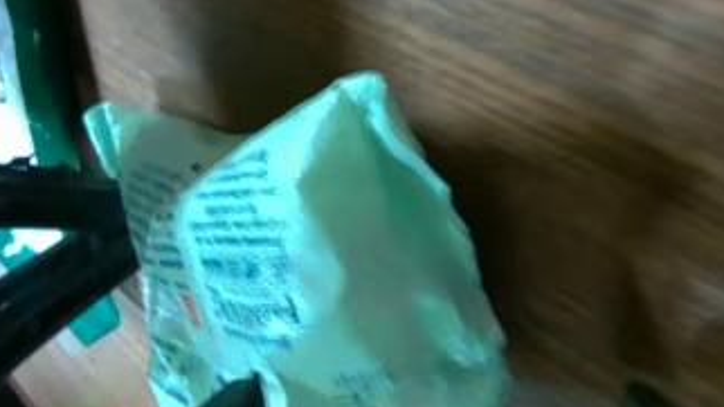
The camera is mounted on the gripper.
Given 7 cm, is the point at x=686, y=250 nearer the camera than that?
No
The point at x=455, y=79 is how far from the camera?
10.6 cm
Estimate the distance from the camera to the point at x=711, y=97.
7.8 cm
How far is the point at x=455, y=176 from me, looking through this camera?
11.4 cm
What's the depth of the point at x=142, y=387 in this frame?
27.9 cm
